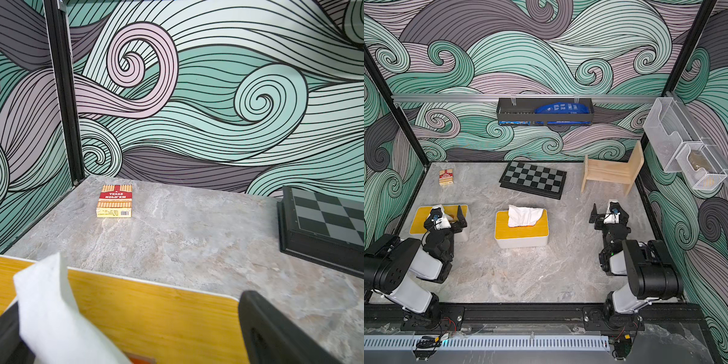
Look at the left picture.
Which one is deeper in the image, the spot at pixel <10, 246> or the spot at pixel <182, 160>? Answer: the spot at pixel <182, 160>
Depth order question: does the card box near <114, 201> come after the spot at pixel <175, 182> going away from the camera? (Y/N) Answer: N
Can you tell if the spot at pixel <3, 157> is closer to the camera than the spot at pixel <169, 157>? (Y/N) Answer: Y
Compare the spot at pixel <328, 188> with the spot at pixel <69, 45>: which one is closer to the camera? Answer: the spot at pixel <69, 45>
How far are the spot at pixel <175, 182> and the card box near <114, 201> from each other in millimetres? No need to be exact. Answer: 204 mm
